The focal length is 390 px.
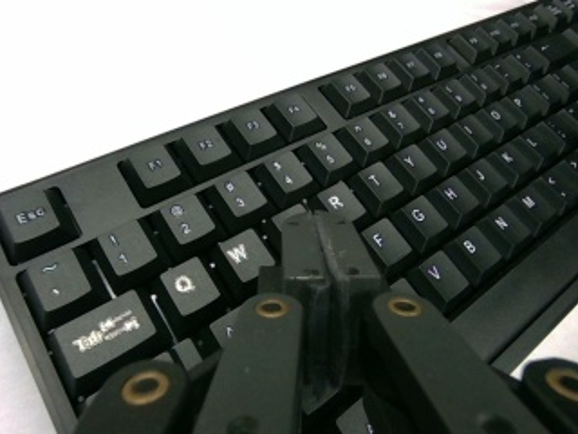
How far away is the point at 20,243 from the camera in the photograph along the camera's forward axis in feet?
0.34

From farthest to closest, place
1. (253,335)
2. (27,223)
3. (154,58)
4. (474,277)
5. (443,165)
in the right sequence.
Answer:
(154,58), (443,165), (474,277), (27,223), (253,335)

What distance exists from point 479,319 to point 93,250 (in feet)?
0.39

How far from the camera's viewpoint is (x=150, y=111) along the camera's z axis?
0.541 ft

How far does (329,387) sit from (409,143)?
10.8 cm

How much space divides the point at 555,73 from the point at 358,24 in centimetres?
10.6

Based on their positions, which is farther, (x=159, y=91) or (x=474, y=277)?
(x=159, y=91)

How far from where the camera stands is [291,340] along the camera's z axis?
0.203ft

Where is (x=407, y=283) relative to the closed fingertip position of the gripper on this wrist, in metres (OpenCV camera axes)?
(0.030, 0.013, 0.011)

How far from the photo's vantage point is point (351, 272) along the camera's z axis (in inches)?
3.08

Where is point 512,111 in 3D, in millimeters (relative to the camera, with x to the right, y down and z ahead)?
(102, -48, 180)

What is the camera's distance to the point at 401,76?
0.577ft

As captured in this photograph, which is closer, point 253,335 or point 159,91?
point 253,335

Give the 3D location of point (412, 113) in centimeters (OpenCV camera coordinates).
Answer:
(5.2, -4.4, 16.7)

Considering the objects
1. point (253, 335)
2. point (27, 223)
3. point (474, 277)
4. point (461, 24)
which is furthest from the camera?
point (461, 24)

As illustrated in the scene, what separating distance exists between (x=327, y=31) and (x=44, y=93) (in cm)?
14.6

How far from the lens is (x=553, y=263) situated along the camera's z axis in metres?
0.14

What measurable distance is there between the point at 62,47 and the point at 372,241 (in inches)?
6.30

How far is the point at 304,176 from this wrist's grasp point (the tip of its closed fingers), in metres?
0.03

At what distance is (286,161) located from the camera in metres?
0.14

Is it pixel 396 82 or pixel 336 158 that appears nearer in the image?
pixel 336 158

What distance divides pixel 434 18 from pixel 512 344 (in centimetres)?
20.5

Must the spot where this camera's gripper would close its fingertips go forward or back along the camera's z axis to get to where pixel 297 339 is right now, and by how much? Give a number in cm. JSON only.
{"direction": "back", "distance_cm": 5.2}

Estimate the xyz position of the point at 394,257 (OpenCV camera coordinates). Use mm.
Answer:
(34, 13, 127)

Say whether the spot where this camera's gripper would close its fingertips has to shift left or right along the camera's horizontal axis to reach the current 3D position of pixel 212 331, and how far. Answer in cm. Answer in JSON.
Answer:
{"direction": "left", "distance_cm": 2.8}

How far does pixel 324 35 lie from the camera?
8.48 inches

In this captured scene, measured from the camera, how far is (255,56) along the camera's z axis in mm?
195
